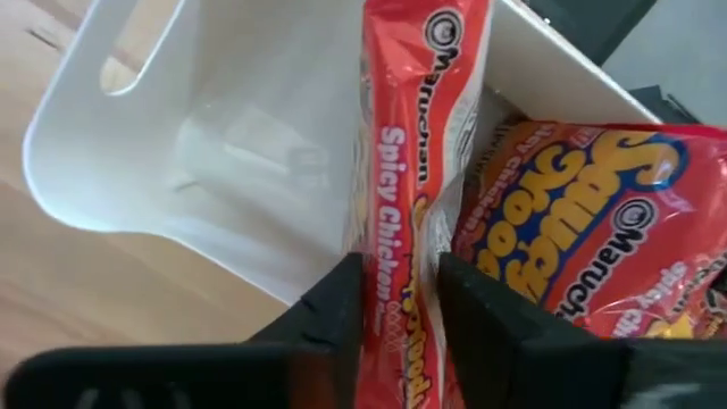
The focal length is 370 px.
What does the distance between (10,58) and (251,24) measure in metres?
0.119

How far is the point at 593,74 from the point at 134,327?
255 millimetres

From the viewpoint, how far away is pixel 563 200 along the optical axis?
0.431 feet

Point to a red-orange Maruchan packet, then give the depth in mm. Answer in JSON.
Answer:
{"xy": [411, 136], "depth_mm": 83}

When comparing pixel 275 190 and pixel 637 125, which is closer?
pixel 637 125

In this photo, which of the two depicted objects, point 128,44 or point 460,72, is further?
point 128,44

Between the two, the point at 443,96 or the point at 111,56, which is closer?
the point at 443,96

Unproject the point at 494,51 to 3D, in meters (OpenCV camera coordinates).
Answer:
(0.049, -0.061, 0.146)

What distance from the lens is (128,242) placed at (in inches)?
7.93

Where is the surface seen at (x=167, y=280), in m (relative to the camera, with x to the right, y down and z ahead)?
(-0.115, 0.042, 0.207)

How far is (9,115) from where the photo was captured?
0.184 m

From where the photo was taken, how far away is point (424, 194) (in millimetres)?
86

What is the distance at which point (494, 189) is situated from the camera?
164 millimetres

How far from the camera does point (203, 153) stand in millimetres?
193

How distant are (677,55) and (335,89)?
0.602 feet

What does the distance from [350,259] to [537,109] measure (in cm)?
12.4

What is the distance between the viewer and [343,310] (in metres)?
0.069

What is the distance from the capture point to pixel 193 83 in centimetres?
18.5
